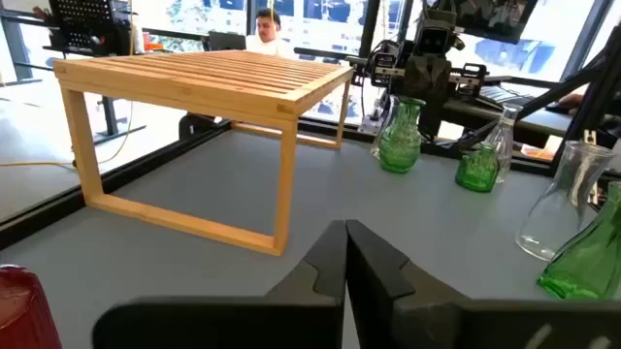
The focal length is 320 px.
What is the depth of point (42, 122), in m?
2.936
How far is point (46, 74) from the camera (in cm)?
417.9
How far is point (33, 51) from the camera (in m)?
4.035
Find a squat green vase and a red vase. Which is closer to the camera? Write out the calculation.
Squat green vase: at (400, 141), depth ≈ 56.2 cm
Red vase: at (29, 333), depth ≈ 13.7 cm
Comparison: 13.7 < 56.2
Closer: red vase
